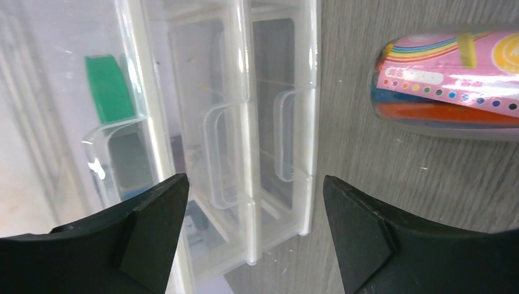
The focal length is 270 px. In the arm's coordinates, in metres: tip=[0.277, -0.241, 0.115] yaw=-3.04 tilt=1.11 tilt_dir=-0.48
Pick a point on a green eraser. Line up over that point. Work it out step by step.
Green eraser: at (109, 89)
Where the gripper would land: (367, 148)
Error right in the image ≈ -0.075 m
Error up in the image ≈ 0.046 m
Image right, in the arm's axes = (cos(yaw), sin(yaw)) = (cos(-3.04), sin(-3.04)) = (-0.995, -0.101)
Image up, in the arm's axes = (-sin(yaw), cos(yaw)) = (0.101, -0.995)
Move = error right · image right + error up · image up = -0.075 · (-0.995, -0.101) + 0.046 · (0.101, -0.995) = (0.079, -0.038) m
Goal = tip + move = (0.277, -0.241) + (0.079, -0.038) = (0.356, -0.279) m
Distance to move = √(0.079² + (-0.038)²) = 0.088 m
Lined up to begin with (within 0.02 m)? 0.088 ≥ 0.02, so no
